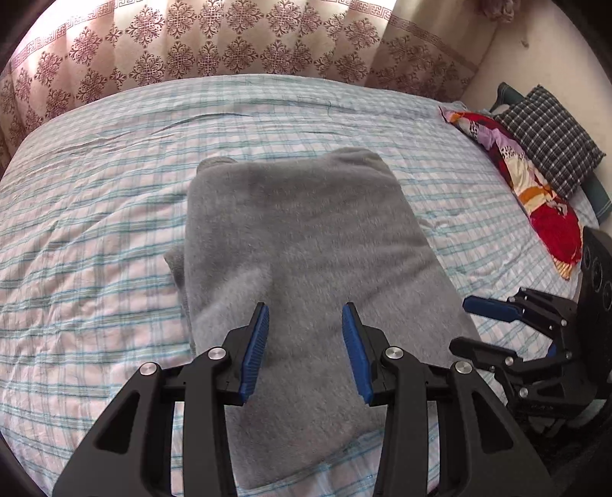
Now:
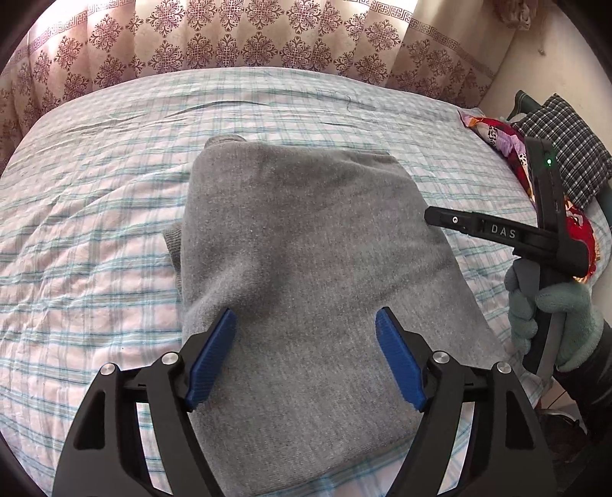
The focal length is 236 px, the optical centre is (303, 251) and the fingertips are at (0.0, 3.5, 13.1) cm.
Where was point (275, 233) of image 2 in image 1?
[270, 245]
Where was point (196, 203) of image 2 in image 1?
[197, 223]
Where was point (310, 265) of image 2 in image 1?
[303, 270]
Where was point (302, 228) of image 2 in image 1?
[293, 238]
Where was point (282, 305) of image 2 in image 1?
[283, 304]
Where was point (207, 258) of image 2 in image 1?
[213, 270]
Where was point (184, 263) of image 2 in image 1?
[190, 276]
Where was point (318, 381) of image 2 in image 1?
[318, 372]
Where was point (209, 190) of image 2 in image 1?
[208, 211]
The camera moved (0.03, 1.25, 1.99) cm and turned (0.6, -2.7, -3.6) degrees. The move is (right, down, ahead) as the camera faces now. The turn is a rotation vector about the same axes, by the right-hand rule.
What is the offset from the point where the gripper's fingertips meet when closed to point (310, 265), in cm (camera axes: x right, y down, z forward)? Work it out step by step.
Same point in image 1: (303, 270)
Lens distortion: small
Without the rotation = (303, 270) rotated by (-0.6, 2.7, 3.6) degrees = (313, 273)
Shift in y = 273 - 265 = 8 px, too small to triangulate
Depth ≈ 15.8 cm
Right of the camera = (x - centre x) · depth / focal length = (310 - 303) · 15.8 / 236 = 0.5 cm
Down from the camera = (y - centre y) · depth / focal length = (265 - 251) · 15.8 / 236 = 0.9 cm
Offset = (right, down, depth) - fingertips = (0.5, 0.9, 15.8) - (0.0, 3.5, 13.1) = (0.5, -2.6, 2.7) cm
Between the fingers? no
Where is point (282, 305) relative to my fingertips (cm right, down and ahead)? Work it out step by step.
Same point in image 1: (283, 304)
Lens distortion: too large to triangulate
Depth ≈ 13.8 cm
Right of the camera = (x - centre x) · depth / focal length = (282 - 303) · 13.8 / 236 = -1.2 cm
Down from the camera = (y - centre y) · depth / focal length = (305 - 251) · 13.8 / 236 = 3.2 cm
Offset = (right, down, depth) - fingertips = (-1.2, 3.2, 13.8) - (0.0, 3.5, 13.1) = (-1.2, -0.3, 0.7) cm
Between the fingers? maybe
